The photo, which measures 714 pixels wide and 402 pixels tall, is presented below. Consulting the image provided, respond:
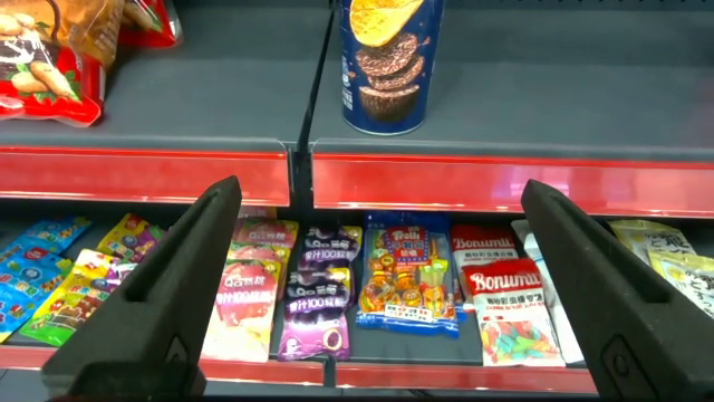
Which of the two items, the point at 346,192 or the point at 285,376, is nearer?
the point at 346,192

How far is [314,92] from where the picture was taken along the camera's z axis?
1.055ft

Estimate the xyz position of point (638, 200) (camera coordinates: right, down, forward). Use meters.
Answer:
(0.201, -0.007, 0.259)

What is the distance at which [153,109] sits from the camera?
11.90 inches

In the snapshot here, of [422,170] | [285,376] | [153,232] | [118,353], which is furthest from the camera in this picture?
[153,232]

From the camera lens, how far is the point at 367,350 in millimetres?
572

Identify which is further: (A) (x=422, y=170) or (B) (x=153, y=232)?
(B) (x=153, y=232)

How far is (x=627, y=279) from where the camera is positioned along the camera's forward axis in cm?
8.3

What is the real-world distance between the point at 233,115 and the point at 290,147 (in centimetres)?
6.5

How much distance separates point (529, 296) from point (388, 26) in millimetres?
526

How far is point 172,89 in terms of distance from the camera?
32.5 centimetres

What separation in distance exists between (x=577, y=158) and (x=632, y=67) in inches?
7.17

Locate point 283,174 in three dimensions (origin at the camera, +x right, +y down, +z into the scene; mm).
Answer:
(-52, -25, 265)

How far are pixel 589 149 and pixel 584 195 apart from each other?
3.3cm

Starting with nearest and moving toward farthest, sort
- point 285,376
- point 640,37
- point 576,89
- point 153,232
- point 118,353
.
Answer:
point 118,353 < point 576,89 < point 640,37 < point 285,376 < point 153,232

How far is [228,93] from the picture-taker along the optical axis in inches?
12.52

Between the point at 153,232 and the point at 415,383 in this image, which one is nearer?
the point at 415,383

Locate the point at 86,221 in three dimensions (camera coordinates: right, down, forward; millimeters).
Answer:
(-545, 24, 739)

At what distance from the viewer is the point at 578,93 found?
12.45 inches

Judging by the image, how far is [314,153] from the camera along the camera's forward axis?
0.848ft

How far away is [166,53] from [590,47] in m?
0.44

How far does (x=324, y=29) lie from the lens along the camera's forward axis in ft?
1.35

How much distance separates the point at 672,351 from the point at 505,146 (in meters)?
0.21
